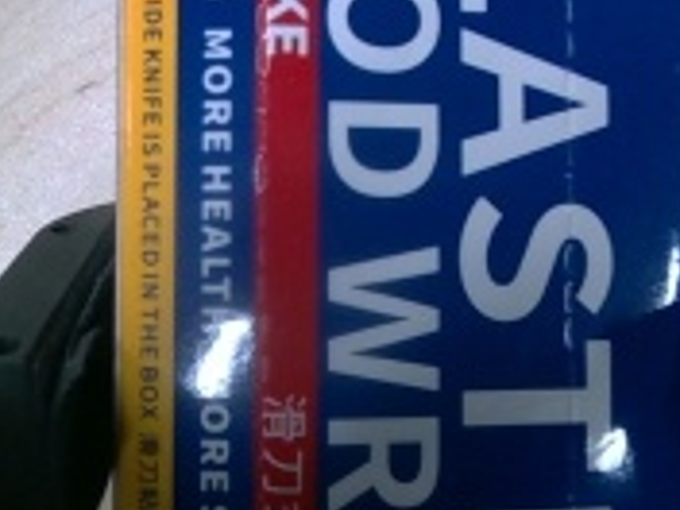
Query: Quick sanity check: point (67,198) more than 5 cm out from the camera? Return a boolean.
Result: true
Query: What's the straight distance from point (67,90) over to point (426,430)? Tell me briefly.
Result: Estimated: 8.1 cm.
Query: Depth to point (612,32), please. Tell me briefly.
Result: About 6.5 cm from the camera.
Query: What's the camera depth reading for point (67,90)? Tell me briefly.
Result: Maybe 11.9 cm.
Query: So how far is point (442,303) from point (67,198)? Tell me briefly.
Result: Estimated: 7.4 cm.
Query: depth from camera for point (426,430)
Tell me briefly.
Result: Around 6.3 cm.
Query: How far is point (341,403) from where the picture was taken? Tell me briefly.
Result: Roughly 6.3 cm.
